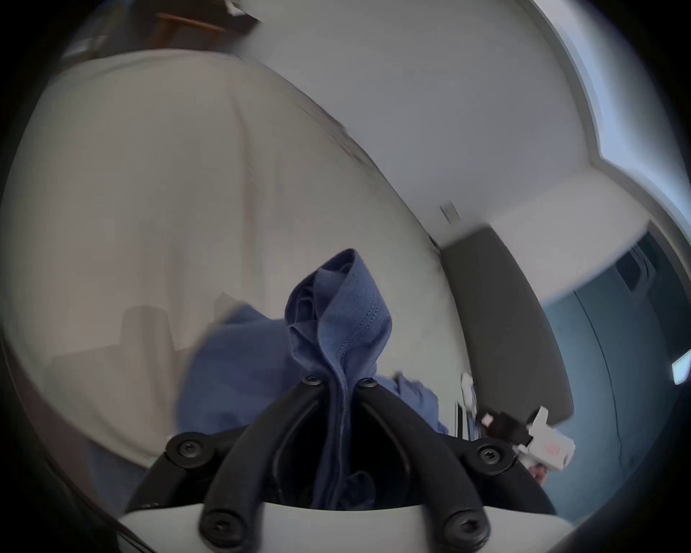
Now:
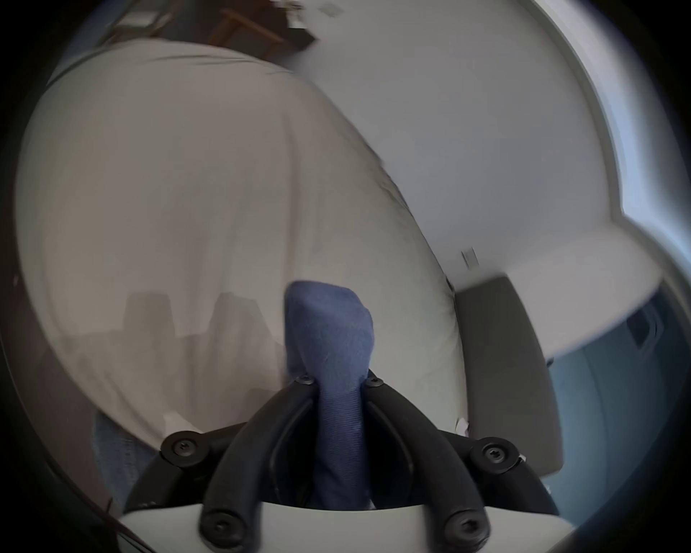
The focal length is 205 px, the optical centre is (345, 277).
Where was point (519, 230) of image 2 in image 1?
[496, 179]
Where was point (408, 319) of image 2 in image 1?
[393, 278]
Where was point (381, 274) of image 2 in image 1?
[357, 234]
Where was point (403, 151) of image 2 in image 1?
[366, 113]
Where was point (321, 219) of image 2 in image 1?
[282, 184]
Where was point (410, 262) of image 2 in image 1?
[387, 222]
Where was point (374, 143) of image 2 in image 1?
[334, 109]
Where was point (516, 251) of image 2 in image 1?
[496, 201]
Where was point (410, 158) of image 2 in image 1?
[374, 119]
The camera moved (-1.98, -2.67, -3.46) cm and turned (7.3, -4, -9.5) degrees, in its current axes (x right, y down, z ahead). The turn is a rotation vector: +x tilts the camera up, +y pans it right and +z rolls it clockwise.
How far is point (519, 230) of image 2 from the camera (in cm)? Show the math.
Same point in image 1: (496, 179)
Lens distortion: too large to triangulate
Estimated depth ~ 115.6 cm
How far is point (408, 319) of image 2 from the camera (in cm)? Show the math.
Same point in image 1: (393, 278)
Lens distortion: small
Corrected for the turn = (393, 278) rotated by (-7.3, 4, 9.5) degrees = (406, 314)
Parallax in y = 314 - 319 = -5 px, too small to triangulate
Estimated depth ~ 60.7 cm
